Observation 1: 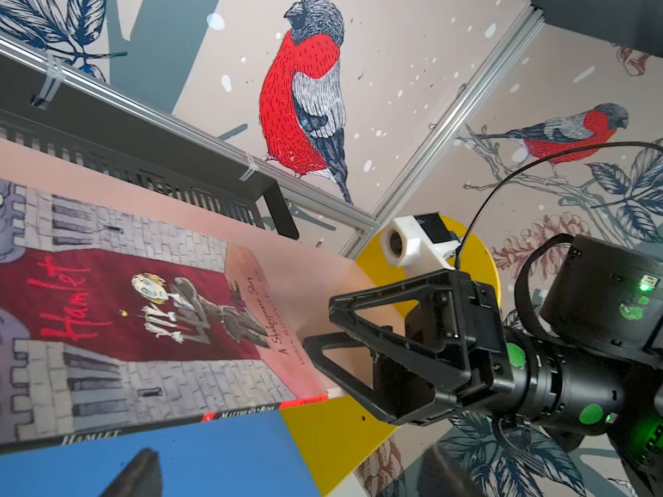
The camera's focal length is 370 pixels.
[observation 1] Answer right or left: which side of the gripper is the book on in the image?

Left.

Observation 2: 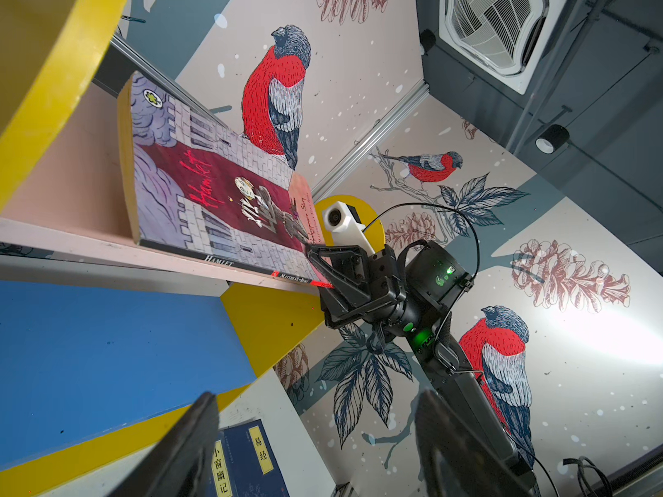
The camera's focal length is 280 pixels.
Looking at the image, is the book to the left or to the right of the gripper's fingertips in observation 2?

Left.

